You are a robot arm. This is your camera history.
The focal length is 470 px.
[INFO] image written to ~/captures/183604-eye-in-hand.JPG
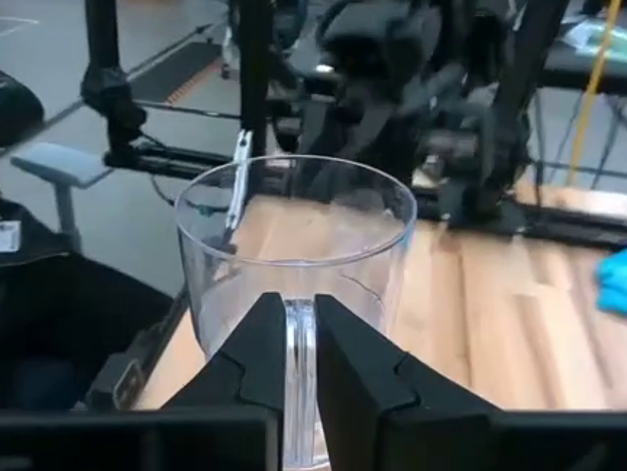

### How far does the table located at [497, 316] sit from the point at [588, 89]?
~62.6 centimeters.

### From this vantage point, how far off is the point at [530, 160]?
~70.1 centimeters.

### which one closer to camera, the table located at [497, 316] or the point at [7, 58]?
The table located at [497, 316].

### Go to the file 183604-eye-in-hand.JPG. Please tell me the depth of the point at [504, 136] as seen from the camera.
~65.7 centimeters.

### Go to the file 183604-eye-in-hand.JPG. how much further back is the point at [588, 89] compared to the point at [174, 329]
~44.8 centimeters.

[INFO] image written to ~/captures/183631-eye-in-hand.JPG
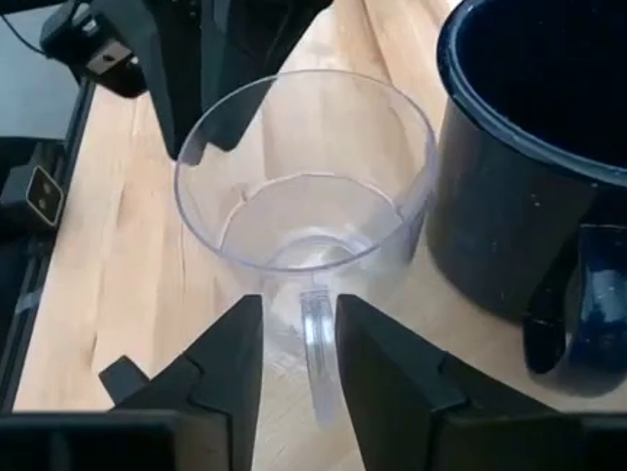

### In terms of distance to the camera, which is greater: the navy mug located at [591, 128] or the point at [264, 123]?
The navy mug located at [591, 128].

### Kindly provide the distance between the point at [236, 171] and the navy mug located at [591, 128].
~14.6 centimeters.

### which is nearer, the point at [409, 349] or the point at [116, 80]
The point at [409, 349].

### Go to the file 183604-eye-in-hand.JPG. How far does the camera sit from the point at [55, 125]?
~272.2 centimeters.

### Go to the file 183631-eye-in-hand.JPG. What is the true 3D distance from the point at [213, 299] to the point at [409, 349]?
~29.6 centimeters.

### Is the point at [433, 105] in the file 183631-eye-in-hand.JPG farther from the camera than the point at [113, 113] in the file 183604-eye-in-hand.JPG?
No.

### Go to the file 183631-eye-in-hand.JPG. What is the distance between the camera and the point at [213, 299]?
~35.8 centimeters.

